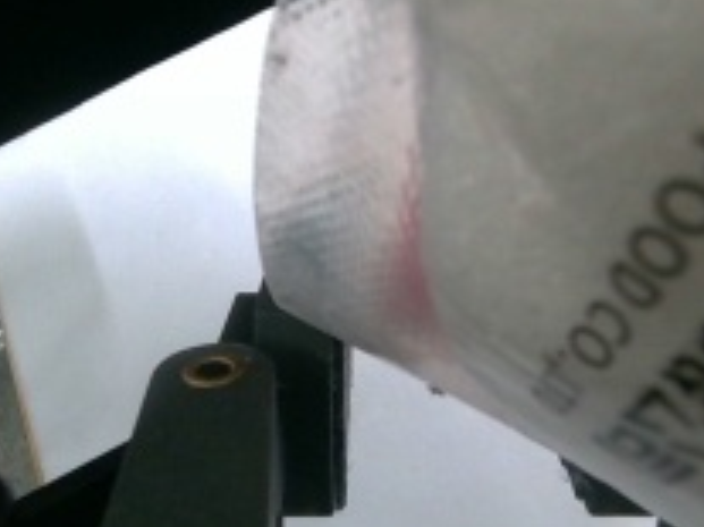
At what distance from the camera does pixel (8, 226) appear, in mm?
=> 351 mm
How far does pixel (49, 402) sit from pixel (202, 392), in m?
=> 0.231 m
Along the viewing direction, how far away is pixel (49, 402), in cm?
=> 28.4 cm
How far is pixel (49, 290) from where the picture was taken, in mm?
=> 319 mm
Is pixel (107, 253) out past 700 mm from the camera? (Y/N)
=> N
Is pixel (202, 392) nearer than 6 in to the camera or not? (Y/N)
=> Y
